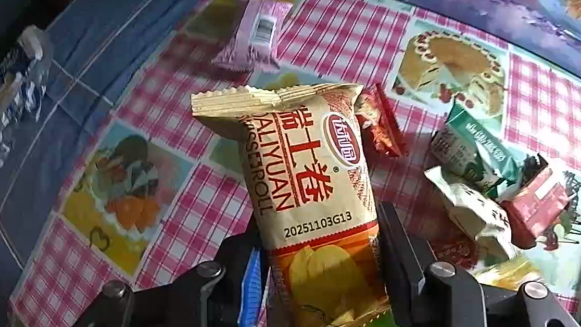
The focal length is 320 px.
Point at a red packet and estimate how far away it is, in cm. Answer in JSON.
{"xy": [378, 130], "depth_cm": 24.9}
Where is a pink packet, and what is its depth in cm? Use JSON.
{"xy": [256, 30], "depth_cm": 29.0}
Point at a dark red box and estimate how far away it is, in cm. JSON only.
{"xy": [539, 199], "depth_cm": 21.3}
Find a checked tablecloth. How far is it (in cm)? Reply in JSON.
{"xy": [198, 187], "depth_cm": 25.3}
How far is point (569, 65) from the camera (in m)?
0.303
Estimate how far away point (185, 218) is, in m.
0.239
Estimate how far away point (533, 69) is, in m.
0.309
